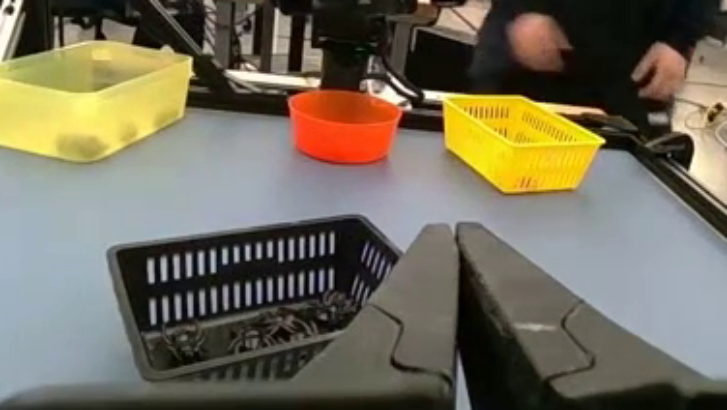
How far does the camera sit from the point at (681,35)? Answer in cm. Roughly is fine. 88
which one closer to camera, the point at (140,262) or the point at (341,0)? point at (140,262)
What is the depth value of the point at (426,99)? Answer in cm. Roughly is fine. 81
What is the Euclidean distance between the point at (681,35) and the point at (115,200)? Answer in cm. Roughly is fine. 79
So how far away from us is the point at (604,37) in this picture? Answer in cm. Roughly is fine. 89
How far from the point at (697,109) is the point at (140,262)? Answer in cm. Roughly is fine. 478
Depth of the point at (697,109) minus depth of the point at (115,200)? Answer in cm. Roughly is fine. 385
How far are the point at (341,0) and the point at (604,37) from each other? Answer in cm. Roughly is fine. 50
